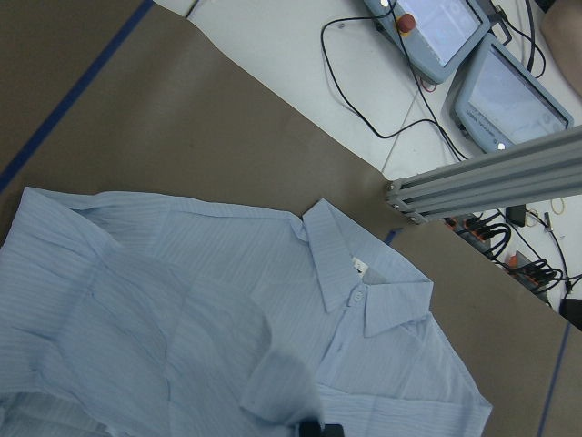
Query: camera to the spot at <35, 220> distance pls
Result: 0.349 m
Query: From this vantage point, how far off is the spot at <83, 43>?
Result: 0.420 m
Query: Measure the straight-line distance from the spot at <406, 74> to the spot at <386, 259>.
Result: 0.383 m
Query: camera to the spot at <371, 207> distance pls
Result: 0.556 m
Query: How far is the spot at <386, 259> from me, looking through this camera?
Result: 0.554 m
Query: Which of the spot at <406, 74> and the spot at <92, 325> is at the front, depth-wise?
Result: The spot at <92, 325>
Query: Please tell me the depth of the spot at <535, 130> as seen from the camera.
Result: 0.858 m
